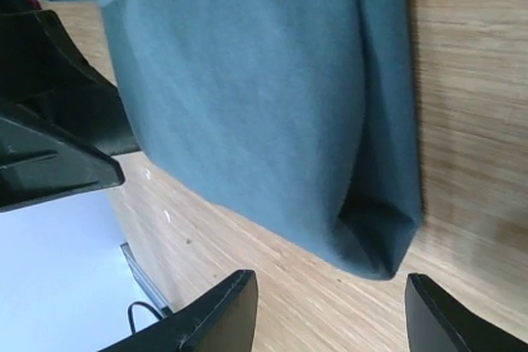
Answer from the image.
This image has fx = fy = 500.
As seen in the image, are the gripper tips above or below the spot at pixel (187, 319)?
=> above
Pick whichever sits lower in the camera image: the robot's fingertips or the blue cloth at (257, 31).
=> the robot's fingertips
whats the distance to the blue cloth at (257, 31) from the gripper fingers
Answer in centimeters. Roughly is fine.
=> 7
